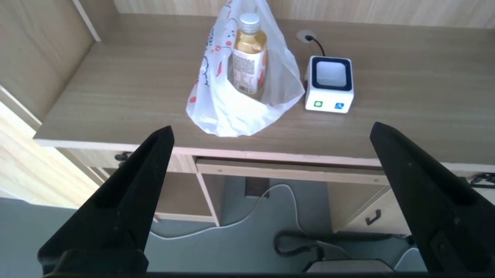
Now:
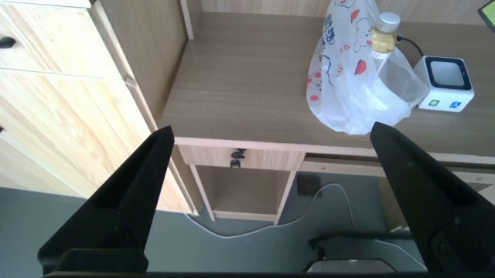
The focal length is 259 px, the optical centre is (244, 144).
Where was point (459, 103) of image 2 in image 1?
[343, 104]
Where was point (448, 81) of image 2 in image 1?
[331, 82]
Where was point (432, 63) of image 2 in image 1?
[319, 64]
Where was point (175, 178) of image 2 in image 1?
[93, 180]
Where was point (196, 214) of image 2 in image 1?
hidden
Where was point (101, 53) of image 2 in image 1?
out of view
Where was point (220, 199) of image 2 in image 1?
[160, 200]
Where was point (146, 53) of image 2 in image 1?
[17, 56]
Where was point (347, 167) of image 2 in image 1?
[241, 168]
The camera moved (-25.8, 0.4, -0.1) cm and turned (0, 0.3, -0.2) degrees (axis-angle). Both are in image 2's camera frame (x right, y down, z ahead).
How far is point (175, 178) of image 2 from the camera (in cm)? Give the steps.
Same point in image 1: (93, 180)
Lens distortion: small
With the camera's turn undone = (93, 180) rotated by (0, -0.3, 0.2) degrees = (91, 180)
Parallax in x = 91 - 175 = -84 px
Pixels from centre = 91 - 244 = -153 px
Depth = (focal length * move right - pixels from centre * move ahead) / parallax = (259 * (-25.8) - (-153) * (-0.1)) / (-84) = (-6682.2 - 15.3) / (-84) = -6697.5 / (-84) = 79.7 cm
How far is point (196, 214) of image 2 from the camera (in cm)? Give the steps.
Same point in image 1: hidden, so can't triangulate
Estimated depth: about 112.0 cm
